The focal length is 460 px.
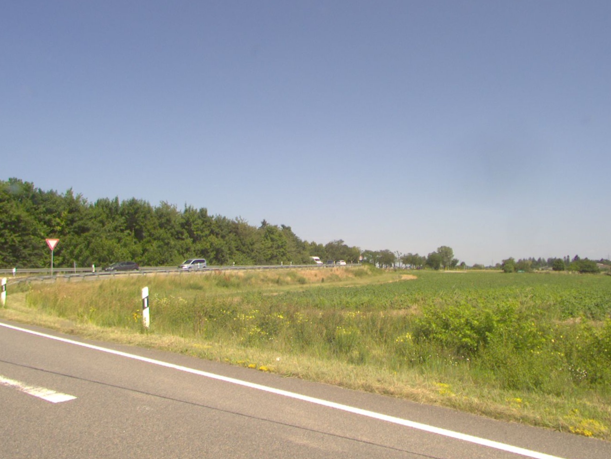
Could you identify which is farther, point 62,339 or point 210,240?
point 210,240

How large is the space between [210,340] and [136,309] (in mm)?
3908

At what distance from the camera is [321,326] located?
9.85 metres

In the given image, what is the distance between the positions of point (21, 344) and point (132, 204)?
61.6 m

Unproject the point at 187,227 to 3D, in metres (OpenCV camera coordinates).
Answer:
(-18.79, -0.28, 72.07)

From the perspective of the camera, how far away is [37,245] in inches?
1982

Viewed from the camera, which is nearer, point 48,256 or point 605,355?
point 605,355

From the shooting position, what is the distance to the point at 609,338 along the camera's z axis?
7229 mm

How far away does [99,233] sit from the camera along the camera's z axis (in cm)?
5722

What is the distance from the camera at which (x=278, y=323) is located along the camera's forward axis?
11.2m

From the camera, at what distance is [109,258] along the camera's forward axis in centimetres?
5715

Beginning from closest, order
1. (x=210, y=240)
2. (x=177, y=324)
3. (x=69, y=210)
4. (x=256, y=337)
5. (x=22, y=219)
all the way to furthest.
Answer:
(x=256, y=337)
(x=177, y=324)
(x=22, y=219)
(x=69, y=210)
(x=210, y=240)

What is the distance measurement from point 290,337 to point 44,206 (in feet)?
181

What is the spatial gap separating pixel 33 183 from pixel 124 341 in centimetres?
5404

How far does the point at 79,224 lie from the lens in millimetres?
54603

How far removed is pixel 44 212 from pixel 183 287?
2442cm

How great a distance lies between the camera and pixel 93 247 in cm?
5495

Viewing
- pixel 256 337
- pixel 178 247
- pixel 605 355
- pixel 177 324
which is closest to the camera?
pixel 605 355

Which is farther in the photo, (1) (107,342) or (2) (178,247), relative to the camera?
(2) (178,247)

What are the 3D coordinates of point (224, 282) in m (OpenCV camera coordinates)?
(-8.69, 5.46, 48.15)

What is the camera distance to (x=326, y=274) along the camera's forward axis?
7624 centimetres

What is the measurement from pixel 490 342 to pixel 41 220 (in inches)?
2474

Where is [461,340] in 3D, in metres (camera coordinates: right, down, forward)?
(2.95, 2.03, 8.61)
